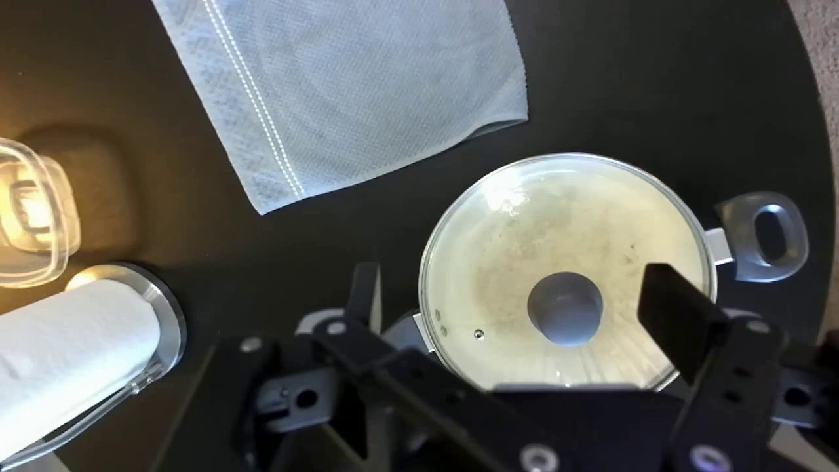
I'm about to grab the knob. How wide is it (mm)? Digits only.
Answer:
64
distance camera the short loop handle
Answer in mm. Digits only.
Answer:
426
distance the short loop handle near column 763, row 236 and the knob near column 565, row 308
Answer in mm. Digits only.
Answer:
189
